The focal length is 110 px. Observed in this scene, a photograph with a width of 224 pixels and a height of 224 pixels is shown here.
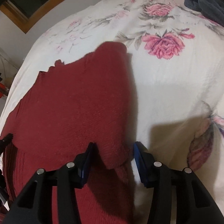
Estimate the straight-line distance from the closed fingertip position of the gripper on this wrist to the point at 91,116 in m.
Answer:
0.048

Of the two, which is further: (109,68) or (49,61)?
(49,61)

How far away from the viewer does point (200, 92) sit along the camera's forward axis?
0.298 feet

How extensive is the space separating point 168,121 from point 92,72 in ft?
0.400

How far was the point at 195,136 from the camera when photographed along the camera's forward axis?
3.12 inches

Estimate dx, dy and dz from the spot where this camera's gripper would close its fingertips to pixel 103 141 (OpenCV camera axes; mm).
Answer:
(-13, -13, -21)

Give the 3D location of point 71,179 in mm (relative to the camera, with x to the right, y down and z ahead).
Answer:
(-30, 47, 60)

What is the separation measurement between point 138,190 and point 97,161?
0.053 m

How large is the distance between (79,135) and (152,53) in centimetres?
16.9

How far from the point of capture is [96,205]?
0.265 ft

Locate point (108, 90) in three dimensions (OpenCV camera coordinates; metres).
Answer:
(-0.004, -0.025, 0.121)

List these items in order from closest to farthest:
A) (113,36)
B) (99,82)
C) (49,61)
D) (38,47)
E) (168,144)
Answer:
(168,144) < (99,82) < (113,36) < (49,61) < (38,47)

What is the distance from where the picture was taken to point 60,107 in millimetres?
176

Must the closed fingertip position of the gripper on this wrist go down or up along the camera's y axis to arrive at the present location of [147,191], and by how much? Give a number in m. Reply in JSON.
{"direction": "down", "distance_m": 0.035}

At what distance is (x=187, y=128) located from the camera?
87 mm

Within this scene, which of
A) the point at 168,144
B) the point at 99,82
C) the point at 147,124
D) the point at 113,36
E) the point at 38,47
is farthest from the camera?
the point at 38,47

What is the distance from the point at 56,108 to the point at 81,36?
0.313 metres

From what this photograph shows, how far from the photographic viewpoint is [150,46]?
156mm

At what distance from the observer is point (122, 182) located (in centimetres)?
8.7

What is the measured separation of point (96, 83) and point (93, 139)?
0.073m

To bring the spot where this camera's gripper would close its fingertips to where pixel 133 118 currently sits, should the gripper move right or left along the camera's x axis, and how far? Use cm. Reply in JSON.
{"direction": "right", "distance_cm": 2.2}

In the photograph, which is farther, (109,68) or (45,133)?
(45,133)

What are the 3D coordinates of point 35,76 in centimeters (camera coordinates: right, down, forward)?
(-33.5, -16.2, 35.8)

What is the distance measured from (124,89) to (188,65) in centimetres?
10.3

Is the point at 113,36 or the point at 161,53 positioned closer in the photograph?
the point at 161,53

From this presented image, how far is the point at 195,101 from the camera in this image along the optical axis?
91 millimetres

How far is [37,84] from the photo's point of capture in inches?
11.03
